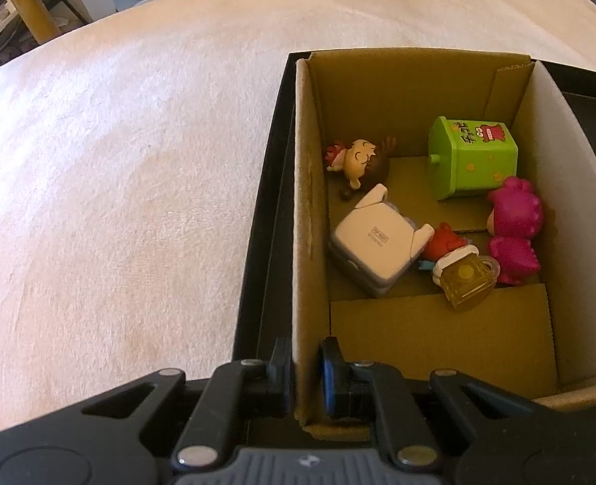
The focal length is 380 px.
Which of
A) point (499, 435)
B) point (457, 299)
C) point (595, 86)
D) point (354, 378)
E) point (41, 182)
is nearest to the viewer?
point (499, 435)

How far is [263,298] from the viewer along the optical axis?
0.766 feet

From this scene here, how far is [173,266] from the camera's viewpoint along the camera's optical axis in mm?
259

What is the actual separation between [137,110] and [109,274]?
0.643ft

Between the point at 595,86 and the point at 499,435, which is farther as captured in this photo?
the point at 595,86

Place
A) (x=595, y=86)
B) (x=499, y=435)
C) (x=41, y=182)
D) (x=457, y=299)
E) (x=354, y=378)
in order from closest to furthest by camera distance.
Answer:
(x=499, y=435), (x=354, y=378), (x=457, y=299), (x=595, y=86), (x=41, y=182)

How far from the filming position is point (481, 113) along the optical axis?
21.9 centimetres

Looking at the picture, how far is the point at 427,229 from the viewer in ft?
0.621

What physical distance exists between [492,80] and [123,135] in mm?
336

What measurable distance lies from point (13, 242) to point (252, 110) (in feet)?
0.923

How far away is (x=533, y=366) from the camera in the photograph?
176 millimetres

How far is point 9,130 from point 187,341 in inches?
18.75

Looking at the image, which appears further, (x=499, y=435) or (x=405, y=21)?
(x=405, y=21)

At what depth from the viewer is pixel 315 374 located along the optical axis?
12.9 centimetres

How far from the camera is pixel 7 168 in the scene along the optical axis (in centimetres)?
37.7

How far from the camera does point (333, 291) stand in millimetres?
217

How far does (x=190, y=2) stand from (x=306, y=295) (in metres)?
0.552

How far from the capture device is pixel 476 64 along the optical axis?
190 mm

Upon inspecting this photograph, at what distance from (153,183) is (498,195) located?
265 millimetres

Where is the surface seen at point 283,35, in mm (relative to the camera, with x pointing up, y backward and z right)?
(240, -387, -19)

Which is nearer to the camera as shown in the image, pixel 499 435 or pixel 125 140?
pixel 499 435

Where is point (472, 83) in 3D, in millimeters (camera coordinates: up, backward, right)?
(101, -202, 108)

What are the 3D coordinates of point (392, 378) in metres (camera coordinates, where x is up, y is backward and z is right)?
(-0.034, -0.089, 0.024)
